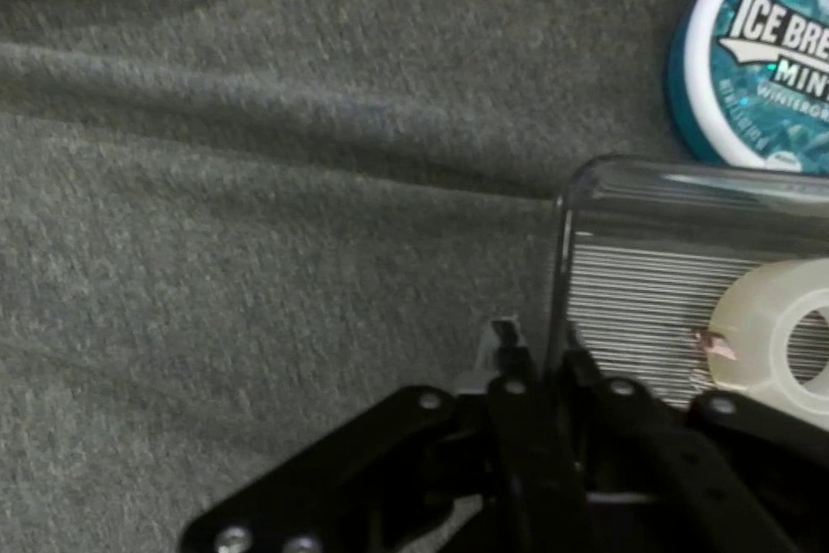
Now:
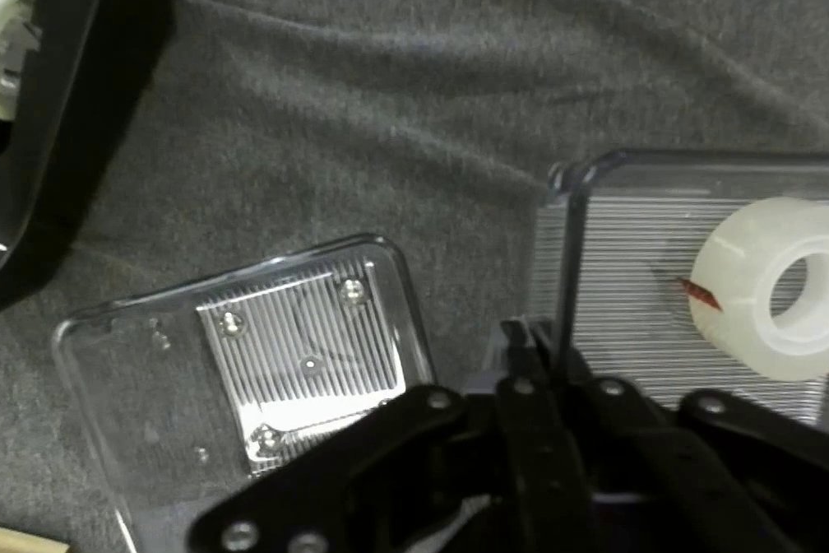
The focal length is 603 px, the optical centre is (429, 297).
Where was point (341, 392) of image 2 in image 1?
out of view
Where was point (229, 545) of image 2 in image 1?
on the gripper
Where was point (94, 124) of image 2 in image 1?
out of view
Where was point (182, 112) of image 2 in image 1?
out of view
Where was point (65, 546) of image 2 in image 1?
out of view
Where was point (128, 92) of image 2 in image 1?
out of view
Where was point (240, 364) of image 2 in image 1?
out of view
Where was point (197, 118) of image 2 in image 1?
out of view
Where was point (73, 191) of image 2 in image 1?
out of view
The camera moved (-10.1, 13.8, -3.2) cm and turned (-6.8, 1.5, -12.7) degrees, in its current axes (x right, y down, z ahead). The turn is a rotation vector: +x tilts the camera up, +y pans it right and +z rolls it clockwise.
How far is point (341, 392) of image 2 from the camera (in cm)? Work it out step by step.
Same point in image 1: out of view, so can't triangulate
Depth ≈ 26.0 cm
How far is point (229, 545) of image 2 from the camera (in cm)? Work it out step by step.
Same point in image 1: it moves with the camera, so can't triangulate
Depth ≈ 8.2 cm
